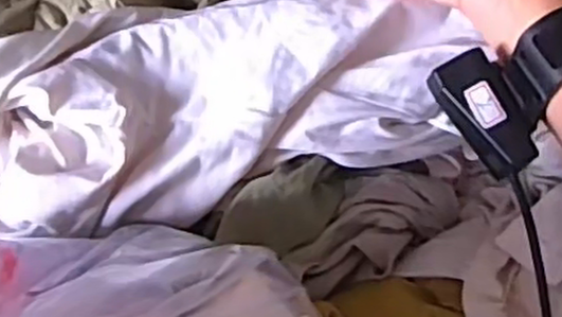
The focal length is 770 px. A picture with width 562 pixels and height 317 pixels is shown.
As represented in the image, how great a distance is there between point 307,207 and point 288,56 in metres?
0.09

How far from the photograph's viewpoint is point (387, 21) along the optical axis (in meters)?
0.49

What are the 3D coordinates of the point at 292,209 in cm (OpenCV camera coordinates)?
(0.7, 3.1, 46.8)

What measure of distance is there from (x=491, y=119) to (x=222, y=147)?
0.510ft

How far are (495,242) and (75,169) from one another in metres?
0.25

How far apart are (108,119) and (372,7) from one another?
0.18 metres

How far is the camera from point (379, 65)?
47.9cm

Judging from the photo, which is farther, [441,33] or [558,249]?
[441,33]

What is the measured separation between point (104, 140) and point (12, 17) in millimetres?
126

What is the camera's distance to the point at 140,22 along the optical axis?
50.5cm

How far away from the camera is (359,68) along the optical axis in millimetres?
480

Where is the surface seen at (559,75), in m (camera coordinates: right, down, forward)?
(0.144, -0.043, 0.401)

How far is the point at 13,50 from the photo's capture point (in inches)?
18.61

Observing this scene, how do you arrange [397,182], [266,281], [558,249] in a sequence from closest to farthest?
[266,281] → [558,249] → [397,182]

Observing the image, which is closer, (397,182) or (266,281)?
(266,281)

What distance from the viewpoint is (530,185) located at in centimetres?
48.2

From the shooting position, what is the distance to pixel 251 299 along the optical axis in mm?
399

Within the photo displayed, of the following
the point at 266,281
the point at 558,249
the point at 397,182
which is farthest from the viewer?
the point at 397,182

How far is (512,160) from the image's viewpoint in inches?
16.38

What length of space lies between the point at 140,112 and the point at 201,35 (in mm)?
63

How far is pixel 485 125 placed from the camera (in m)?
0.42

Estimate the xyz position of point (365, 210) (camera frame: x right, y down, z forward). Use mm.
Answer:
(53, 33, 487)

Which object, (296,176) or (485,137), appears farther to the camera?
(296,176)
